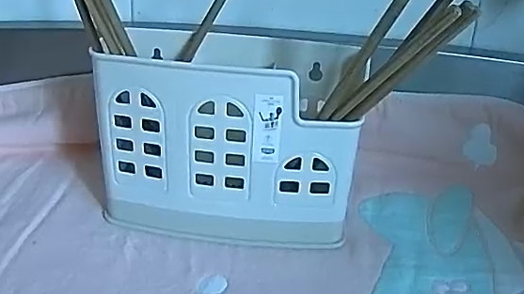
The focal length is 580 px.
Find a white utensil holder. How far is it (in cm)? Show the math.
Location: (210, 151)
Opposite edges: (99, 128), (356, 147)
Size in pixels = √((356 − 99)² + (147 − 128)²) = 258 px
Actual size ≈ 18.7 cm
Distance from the camera = focal length × actual size / size in pixels = 580 × 18.7 / 258 = 42.0 cm
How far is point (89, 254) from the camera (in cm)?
41.0
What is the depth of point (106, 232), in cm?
43.5
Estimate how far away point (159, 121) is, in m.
0.395
